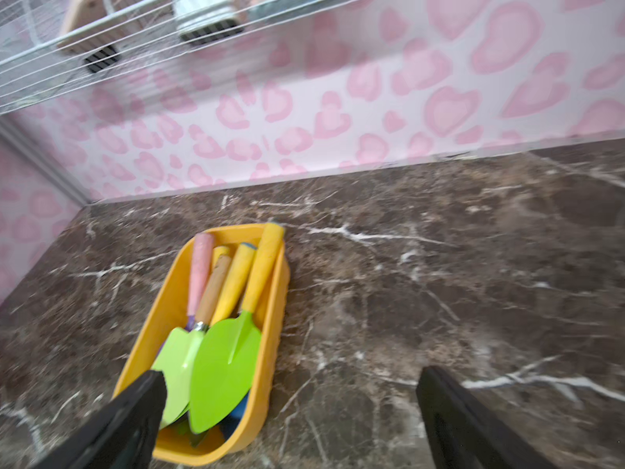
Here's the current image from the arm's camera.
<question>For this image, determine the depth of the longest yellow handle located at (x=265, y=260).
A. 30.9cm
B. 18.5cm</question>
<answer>A</answer>
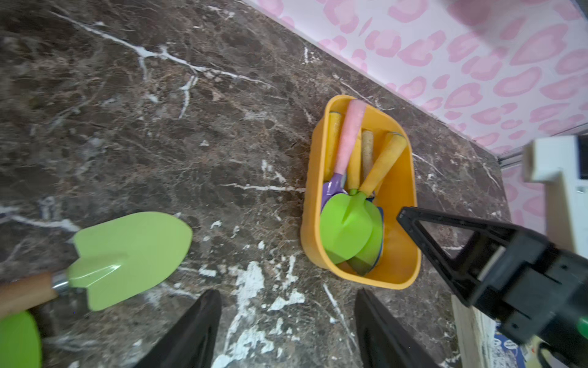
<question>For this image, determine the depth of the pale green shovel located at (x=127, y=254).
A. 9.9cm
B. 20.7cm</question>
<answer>B</answer>
